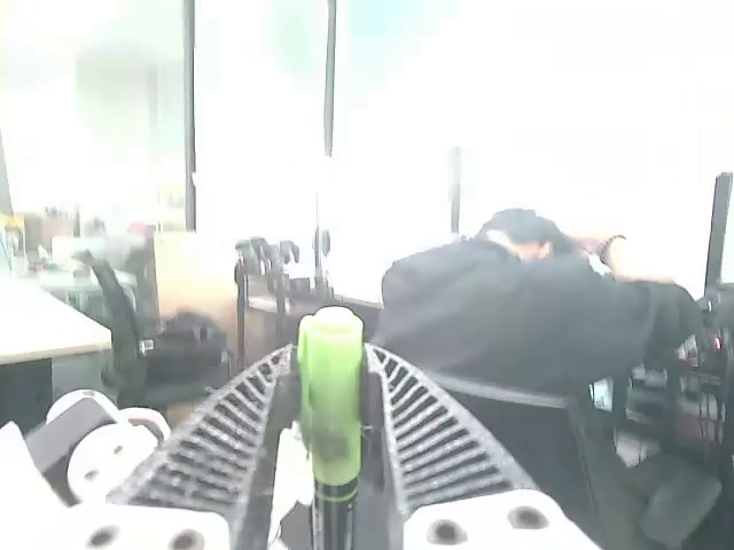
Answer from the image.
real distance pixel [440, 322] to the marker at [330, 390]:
0.61 m
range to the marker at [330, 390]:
0.12 m
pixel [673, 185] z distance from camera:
1.68 m
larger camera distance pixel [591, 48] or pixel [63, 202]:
Pixel [63, 202]
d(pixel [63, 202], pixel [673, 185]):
2.66 m
